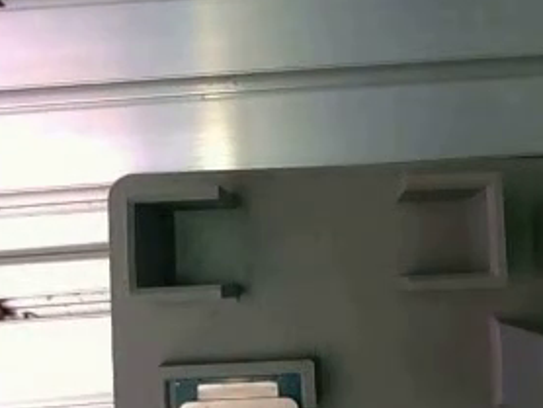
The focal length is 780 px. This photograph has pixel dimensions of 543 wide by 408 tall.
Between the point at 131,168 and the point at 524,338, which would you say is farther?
the point at 131,168

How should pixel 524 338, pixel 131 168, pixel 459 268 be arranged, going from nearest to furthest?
1. pixel 524 338
2. pixel 459 268
3. pixel 131 168

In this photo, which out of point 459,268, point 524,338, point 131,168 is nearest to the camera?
point 524,338

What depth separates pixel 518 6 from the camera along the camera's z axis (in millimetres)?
295

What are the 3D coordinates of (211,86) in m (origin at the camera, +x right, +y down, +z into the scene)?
(-0.022, -0.045, 0.304)

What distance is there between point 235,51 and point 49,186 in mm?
87

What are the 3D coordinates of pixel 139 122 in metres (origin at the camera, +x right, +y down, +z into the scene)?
(-0.049, -0.031, 0.305)

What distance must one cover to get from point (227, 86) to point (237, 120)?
0.01 meters

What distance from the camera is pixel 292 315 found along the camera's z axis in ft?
0.95

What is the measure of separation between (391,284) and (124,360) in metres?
0.10

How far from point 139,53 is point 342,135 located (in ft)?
0.28

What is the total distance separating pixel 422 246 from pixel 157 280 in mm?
97

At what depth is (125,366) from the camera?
29.3 centimetres

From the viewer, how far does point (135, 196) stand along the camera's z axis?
260 mm

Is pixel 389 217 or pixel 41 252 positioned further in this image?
pixel 41 252

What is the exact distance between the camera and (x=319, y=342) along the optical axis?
287mm

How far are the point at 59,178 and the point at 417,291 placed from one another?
14.2cm

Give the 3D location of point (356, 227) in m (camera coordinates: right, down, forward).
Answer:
(0.032, 0.009, 0.289)

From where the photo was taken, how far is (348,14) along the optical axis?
0.30 meters

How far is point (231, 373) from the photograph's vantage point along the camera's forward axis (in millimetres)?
278

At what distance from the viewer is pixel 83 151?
1.006 feet

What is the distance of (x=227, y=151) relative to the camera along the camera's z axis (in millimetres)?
301

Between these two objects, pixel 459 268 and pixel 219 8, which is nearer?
pixel 459 268
